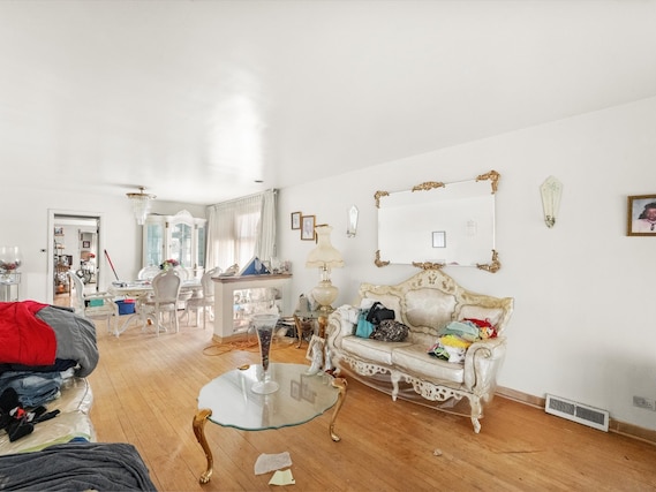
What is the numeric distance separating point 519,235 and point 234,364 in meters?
3.18

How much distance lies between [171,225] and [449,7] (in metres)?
6.81

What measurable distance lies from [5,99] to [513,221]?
4.04 metres

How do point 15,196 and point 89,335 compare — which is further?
point 15,196

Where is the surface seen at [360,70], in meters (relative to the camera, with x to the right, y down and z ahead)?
(0.19, -1.04, 1.86)

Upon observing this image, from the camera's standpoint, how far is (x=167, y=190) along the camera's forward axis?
5.75 meters

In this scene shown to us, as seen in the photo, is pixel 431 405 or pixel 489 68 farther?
pixel 431 405

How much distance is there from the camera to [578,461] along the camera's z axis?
1.93m

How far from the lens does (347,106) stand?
234 centimetres

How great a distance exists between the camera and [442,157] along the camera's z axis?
3283 millimetres

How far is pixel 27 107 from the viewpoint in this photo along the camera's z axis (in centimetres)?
234

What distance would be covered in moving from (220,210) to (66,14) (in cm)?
598

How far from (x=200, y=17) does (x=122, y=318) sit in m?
5.78

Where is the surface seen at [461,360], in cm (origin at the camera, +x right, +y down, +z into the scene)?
(103, 88, 240)

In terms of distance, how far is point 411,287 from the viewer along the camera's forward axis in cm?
335

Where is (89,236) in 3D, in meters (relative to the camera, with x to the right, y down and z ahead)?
(-8.05, -0.31, 10.69)

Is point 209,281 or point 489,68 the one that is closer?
point 489,68

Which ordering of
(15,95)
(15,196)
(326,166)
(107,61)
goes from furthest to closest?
1. (15,196)
2. (326,166)
3. (15,95)
4. (107,61)

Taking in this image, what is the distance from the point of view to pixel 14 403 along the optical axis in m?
1.71

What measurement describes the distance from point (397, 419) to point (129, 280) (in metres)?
6.51

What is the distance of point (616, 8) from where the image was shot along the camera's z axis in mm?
1368

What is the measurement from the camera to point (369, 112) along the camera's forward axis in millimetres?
2441

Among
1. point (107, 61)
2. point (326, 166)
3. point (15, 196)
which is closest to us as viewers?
point (107, 61)
